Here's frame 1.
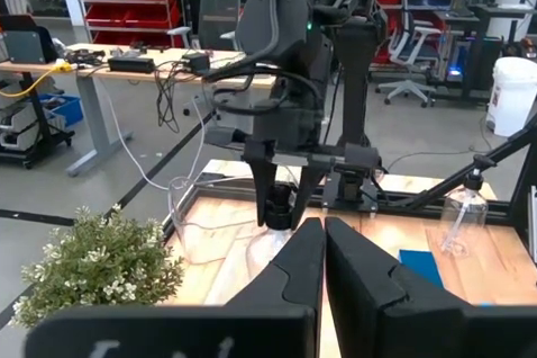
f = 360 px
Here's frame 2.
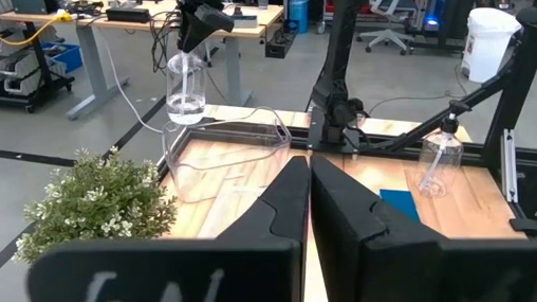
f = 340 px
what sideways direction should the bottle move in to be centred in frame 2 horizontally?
Right.
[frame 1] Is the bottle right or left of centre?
Right.
